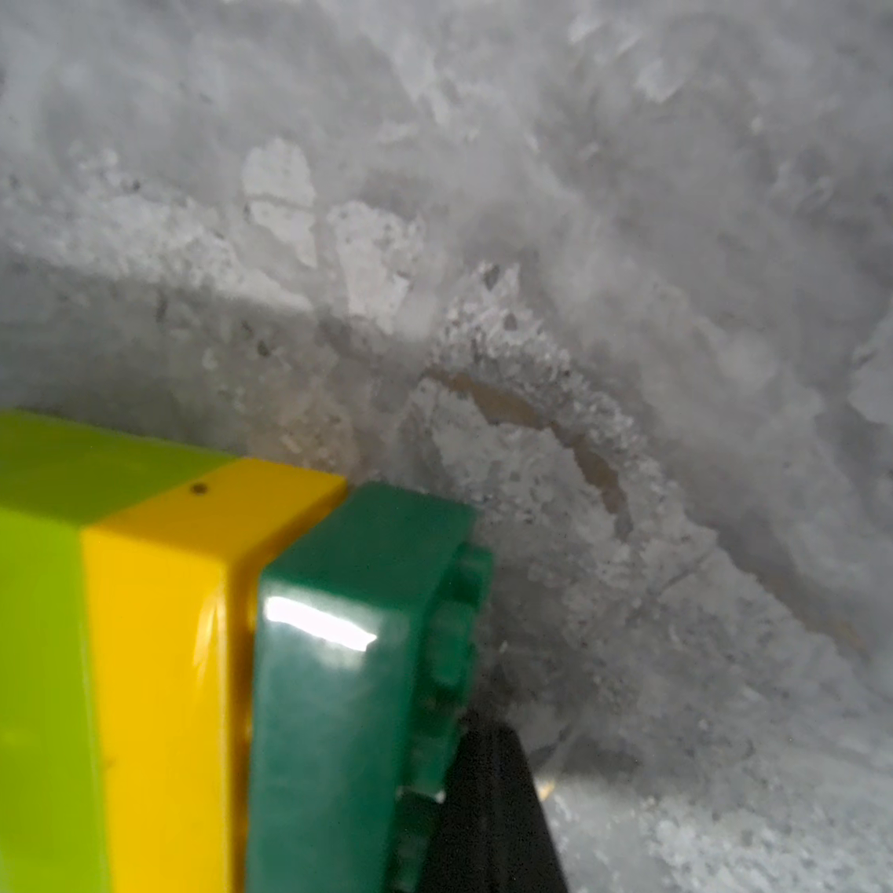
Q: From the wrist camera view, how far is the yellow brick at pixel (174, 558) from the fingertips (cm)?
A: 6.4 cm.
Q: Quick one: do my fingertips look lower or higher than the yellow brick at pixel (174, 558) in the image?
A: Lower.
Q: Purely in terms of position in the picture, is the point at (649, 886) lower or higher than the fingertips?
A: Lower.
